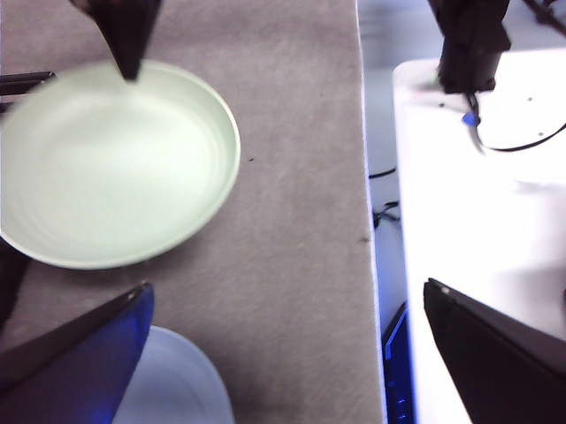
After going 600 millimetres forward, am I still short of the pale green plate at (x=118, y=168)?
No

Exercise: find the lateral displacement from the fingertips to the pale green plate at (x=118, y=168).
15.4 centimetres left

